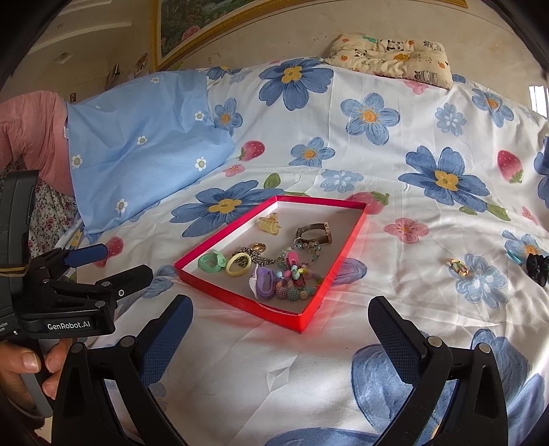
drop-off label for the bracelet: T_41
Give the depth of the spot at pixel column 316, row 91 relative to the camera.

55.5 centimeters

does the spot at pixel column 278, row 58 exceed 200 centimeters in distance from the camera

No

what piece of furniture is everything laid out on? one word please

bed

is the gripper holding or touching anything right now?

no, its jaws are open and there's nothing between them.

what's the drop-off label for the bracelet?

the drop-off label for the bracelet is T_41.

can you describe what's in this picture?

an open black gripper faces a red-edged box of colorful bracelets and small accessories on a floral sheet, with pillows behind it and a hand at the lower left.

